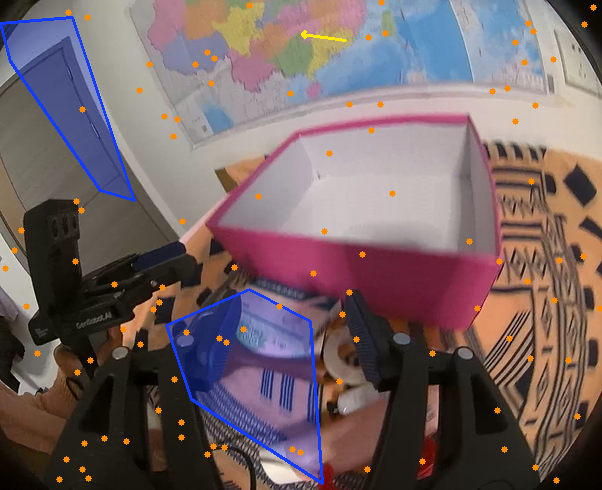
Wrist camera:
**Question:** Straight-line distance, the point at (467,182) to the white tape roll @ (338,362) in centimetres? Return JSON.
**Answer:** {"estimate_cm": 30.2}

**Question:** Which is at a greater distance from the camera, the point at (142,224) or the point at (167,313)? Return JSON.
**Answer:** {"estimate": "point at (142,224)"}

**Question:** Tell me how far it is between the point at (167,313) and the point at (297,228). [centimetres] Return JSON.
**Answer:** {"estimate_cm": 25.9}

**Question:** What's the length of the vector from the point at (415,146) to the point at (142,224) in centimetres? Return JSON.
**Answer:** {"estimate_cm": 144.5}

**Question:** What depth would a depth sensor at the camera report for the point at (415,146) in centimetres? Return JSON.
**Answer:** {"estimate_cm": 28.6}

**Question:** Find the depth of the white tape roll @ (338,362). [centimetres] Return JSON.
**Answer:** {"estimate_cm": 16.7}

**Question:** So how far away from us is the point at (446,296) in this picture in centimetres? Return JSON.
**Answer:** {"estimate_cm": 13.3}

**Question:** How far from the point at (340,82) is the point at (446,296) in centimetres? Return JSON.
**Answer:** {"estimate_cm": 35.2}

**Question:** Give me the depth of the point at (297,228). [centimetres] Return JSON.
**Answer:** {"estimate_cm": 36.3}

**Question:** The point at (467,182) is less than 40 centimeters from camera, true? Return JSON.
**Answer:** {"estimate": true}

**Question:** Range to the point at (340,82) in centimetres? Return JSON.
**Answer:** {"estimate_cm": 31.8}

